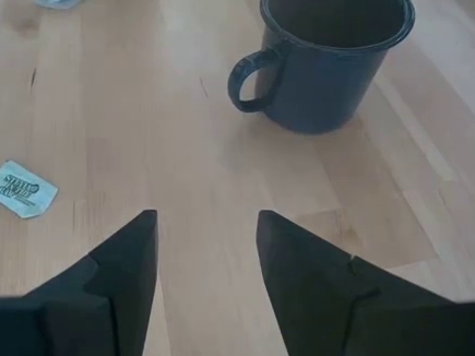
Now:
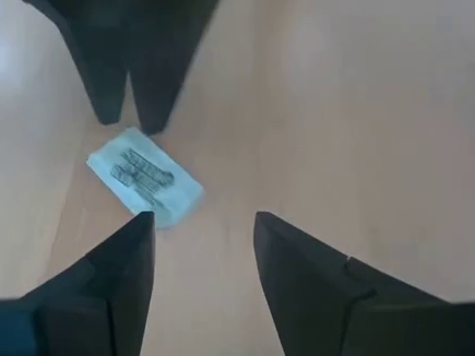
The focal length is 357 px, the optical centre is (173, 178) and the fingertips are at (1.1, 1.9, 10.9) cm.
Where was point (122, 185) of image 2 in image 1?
[6, 197]
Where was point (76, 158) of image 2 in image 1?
out of view
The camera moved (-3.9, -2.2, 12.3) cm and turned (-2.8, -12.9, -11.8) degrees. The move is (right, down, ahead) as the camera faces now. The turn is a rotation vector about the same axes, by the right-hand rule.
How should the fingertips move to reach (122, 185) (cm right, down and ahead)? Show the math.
Same point in image 1: (6, 197)
Lens distortion: small
Without the rotation = (6, 197) rotated by (2.8, 12.9, 11.8) degrees = (97, 155)
Disparity in y = 155 - 185 = -30 px
Pixels from centre = 155 - 178 = -23 px
Depth = (focal length × move down - pixels from centre × move ahead) / disparity = (357 × (-2.2) - (-23) × 12.3) / (-30) = (-785.4 - (-282.9)) / (-30) = -502.5 / (-30) = 16.8 cm
Right of the camera = (x - centre x) × depth / focal length = (122 - 173) × 16.8 / 357 = -2.4 cm
Down from the camera = (y - centre y) × depth / focal length = (185 - 178) × 16.8 / 357 = 0.3 cm
From the fingertips = (right, down, depth) - fingertips = (-2.4, 0.3, 16.8) - (1.1, 1.9, 10.9) = (-3.5, -1.6, 5.9) cm
Would closing now pinch that exact spot? no
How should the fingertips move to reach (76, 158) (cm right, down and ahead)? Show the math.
Same point in image 1: out of view, so can't triangulate
Estimated depth ≈ 19.2 cm
Right of the camera = (x - centre x) × depth / focal length = (76 - 173) × 19.2 / 357 = -5.2 cm
Down from the camera = (y - centre y) × depth / focal length = (158 - 178) × 19.2 / 357 = -1.1 cm
From the fingertips = (right, down, depth) - fingertips = (-5.2, -1.1, 19.2) - (1.1, 1.9, 10.9) = (-6.3, -3.0, 8.3) cm
Would closing now pinch that exact spot? no
